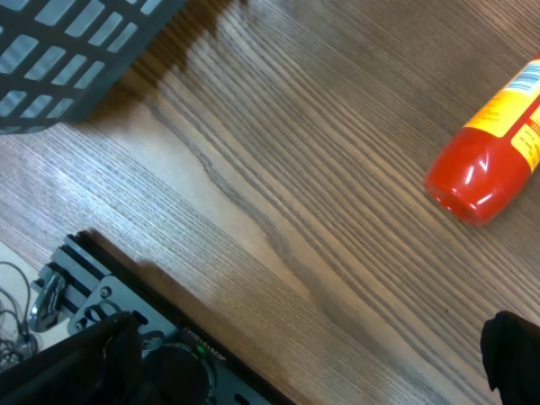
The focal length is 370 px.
does the bottle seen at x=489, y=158 fall within 10 centimetres of gripper tips
Answer yes or no.
Answer:
No.
